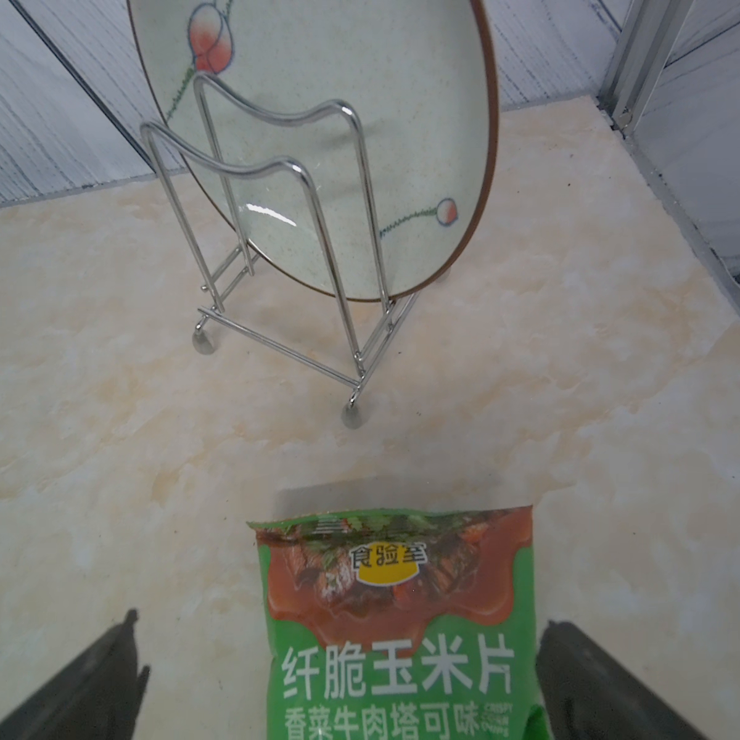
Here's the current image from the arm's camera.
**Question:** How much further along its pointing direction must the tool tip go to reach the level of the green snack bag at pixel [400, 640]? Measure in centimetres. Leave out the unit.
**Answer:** 3.5

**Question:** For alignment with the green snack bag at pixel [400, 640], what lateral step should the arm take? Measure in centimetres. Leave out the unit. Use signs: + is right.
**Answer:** 2.0

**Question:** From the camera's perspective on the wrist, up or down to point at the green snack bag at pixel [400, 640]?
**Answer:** down

